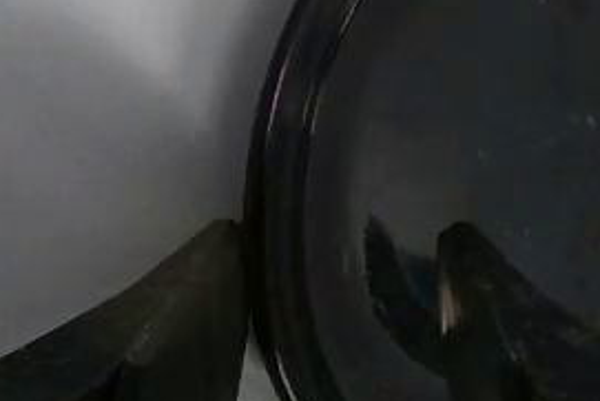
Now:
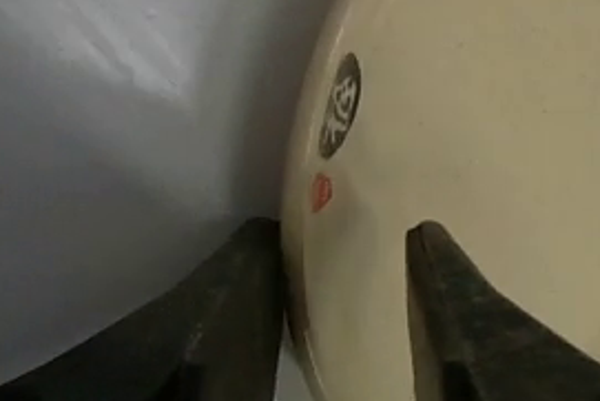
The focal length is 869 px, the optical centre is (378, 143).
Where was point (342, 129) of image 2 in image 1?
moved
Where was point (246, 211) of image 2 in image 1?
moved
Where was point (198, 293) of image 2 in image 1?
on the gripper
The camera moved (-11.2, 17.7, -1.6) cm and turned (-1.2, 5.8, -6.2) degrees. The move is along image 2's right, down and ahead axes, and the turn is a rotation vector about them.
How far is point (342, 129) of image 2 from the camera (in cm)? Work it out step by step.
Match in image 1: it moved, so can't triangulate
Estimated depth ≈ 14.4 cm
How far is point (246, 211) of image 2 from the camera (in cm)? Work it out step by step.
Match in image 1: it moved, so can't triangulate
Estimated depth ≈ 14.5 cm
